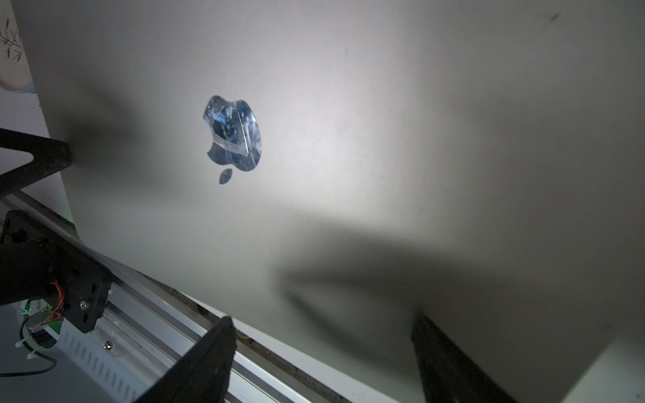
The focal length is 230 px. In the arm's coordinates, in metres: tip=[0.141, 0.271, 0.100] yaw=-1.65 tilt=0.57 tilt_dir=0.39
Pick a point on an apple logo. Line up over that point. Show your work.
Apple logo: pixel (236, 148)
Where the gripper would land: (335, 308)
Offset right in the picture: about -0.043 m
Offset up in the picture: about 0.073 m
Picture right, in the arm's axes = (cos(yaw), sin(yaw)) = (cos(-1.65), sin(-1.65)) = (-0.079, -0.997)
Picture up, in the arm's axes = (-sin(yaw), cos(yaw)) = (0.997, -0.079)
Move = offset right * picture right + offset up * picture up = -0.043 * (-0.079, -0.997) + 0.073 * (0.997, -0.079) = (0.076, 0.037) m
Goal = tip + move = (0.141, 0.271) + (0.076, 0.037) = (0.217, 0.308) m
Length of the move = sqrt(0.076^2 + 0.037^2) = 0.085 m
Lined up before the move (within 0.02 m)? 0.085 >= 0.02, so no
